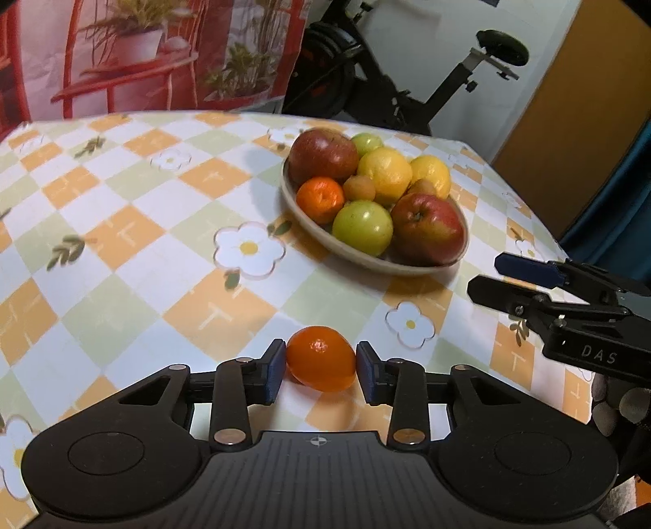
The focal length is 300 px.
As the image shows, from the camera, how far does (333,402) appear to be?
0.573 feet

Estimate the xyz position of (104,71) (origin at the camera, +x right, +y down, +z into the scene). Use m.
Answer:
(-0.519, -0.496, 0.467)

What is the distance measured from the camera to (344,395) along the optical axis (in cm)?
17.9

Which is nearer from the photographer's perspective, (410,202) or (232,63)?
(410,202)

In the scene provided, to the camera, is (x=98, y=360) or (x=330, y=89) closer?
(x=98, y=360)

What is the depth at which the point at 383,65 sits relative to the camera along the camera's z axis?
3.892 ft

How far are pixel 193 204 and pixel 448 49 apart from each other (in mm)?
1378

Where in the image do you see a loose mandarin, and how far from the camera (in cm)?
(322, 360), 14.9 cm

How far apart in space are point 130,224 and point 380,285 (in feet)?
0.697

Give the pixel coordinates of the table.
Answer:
[122, 211]

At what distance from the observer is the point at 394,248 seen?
25.6cm

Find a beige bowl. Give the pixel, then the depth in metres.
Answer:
(368,260), 0.219 metres

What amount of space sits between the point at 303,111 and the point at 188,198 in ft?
4.076

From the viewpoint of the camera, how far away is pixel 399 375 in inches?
3.74

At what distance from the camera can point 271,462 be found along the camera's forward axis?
5.2 cm

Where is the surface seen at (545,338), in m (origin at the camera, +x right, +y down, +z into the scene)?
(0.113, 0.031, 0.118)

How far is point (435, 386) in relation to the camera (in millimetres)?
98

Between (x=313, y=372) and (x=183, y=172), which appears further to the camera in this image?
(x=183, y=172)

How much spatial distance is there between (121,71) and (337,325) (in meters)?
0.807

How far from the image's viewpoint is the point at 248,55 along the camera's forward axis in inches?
32.93
